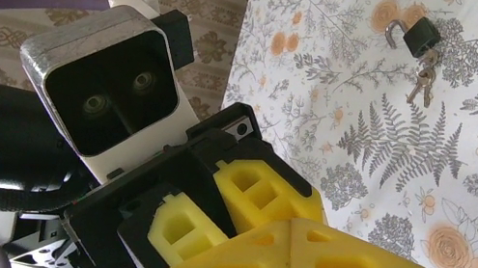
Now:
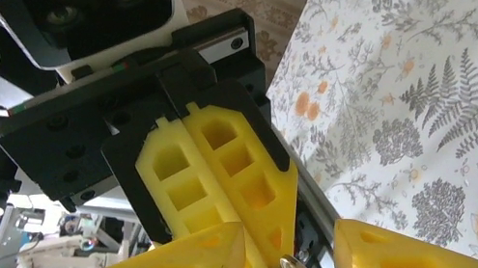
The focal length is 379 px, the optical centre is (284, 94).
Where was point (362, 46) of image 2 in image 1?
[293, 101]
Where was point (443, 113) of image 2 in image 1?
[377, 153]
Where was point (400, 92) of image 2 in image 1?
[336, 139]
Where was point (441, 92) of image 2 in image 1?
[372, 134]
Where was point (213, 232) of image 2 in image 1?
on the gripper
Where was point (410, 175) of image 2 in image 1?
[362, 215]
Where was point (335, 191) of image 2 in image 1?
hidden
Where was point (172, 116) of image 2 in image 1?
moved
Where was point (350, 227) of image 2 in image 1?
on the gripper
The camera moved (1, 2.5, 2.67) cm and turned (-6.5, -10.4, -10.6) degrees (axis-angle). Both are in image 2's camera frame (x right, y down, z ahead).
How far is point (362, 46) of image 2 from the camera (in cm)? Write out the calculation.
Match in image 1: (293, 101)
Lens distortion: small
Corrected for the turn = (293, 101) rotated by (6.5, 10.4, 10.6) degrees = (365, 66)
Shift in y = 66 − 46 = 20 px
Pixels from centre = 66 − 94 = -28 px
Depth = (focal length × move down − pixels from centre × move ahead) / shift = (379 × 2.5 − (-28) × 2.67) / 20 = (947.5 − (-74.76)) / 20 = 1022.26 / 20 = 51.1 cm
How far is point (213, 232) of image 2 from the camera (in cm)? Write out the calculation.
Match in image 1: it moves with the camera, so can't triangulate
Estimated depth ≈ 8.2 cm
